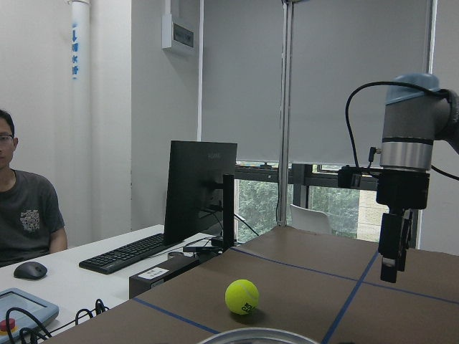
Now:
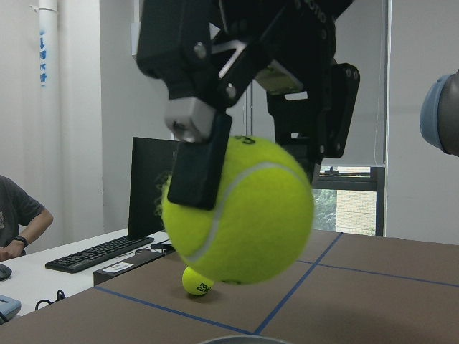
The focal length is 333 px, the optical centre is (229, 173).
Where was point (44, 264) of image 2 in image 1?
[78, 263]
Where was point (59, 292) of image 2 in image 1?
[98, 301]
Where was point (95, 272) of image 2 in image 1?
[130, 278]
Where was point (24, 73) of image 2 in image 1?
[56, 65]
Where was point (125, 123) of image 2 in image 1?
[154, 117]
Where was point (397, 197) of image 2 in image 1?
[434, 202]
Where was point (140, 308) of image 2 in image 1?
[183, 327]
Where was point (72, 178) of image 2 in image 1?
[101, 171]
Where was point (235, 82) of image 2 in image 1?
moved
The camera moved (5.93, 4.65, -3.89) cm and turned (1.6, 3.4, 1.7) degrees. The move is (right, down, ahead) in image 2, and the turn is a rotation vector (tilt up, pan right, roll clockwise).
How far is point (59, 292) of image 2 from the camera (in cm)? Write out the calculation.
In image 1: (98, 301)
Lens distortion: small
Corrected for the turn = (98, 301) rotated by (-1.6, -3.4, -1.7) degrees = (77, 320)
Parallax in y = 320 - 292 = 28 px
Pixels from centre = 320 - 173 = 147 px
Depth = (focal length × move down - pixels from centre × move ahead) / parallax = (333 × 4.65 - 147 × (-3.89)) / 28 = (1548.45 - (-571.83)) / 28 = 2120.28 / 28 = 75.7 cm
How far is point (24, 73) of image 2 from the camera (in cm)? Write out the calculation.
In image 1: (56, 65)
Lens distortion: small
Corrected for the turn = (56, 65) rotated by (-1.6, -3.4, -1.7) degrees = (29, 77)
Parallax in x = 29 - 24 = 5 px, too small to triangulate
Estimated depth ≈ 248.6 cm
